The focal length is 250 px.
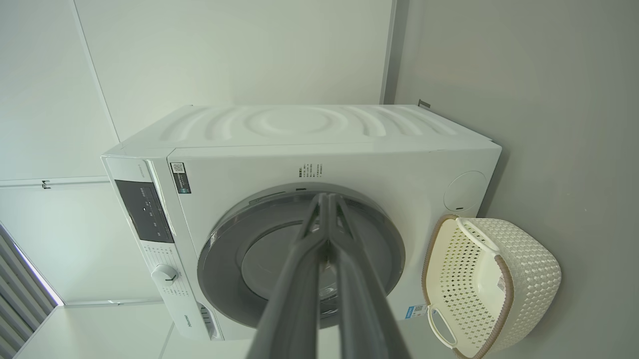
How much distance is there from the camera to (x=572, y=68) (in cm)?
37.4

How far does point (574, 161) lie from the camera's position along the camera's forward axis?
380 millimetres

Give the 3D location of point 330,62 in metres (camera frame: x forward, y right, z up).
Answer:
(0.905, 0.048, 0.432)

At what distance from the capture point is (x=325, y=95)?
959 mm

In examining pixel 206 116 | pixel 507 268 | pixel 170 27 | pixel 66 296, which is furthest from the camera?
pixel 66 296

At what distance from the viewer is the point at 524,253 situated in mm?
402

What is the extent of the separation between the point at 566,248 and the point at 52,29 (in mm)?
1479

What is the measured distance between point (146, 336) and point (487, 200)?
1546mm

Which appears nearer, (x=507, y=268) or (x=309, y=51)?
(x=507, y=268)

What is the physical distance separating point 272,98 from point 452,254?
0.783m

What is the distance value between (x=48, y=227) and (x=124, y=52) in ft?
2.983

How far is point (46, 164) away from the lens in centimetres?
94.8

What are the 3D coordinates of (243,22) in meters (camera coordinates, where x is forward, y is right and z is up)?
(0.817, -0.249, 0.529)

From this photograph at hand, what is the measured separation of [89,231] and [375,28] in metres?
1.507

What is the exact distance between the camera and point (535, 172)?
0.450 metres

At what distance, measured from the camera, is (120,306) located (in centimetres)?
129.3

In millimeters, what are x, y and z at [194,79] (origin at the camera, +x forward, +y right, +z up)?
(882, -444, 362)

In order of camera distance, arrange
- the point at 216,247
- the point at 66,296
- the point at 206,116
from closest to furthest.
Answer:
the point at 216,247
the point at 206,116
the point at 66,296

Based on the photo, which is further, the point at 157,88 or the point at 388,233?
the point at 157,88

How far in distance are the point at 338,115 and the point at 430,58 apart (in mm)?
407

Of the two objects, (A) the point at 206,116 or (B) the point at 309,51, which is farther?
(B) the point at 309,51

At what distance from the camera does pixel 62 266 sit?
117.9 cm

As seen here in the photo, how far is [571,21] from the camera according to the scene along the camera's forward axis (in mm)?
367
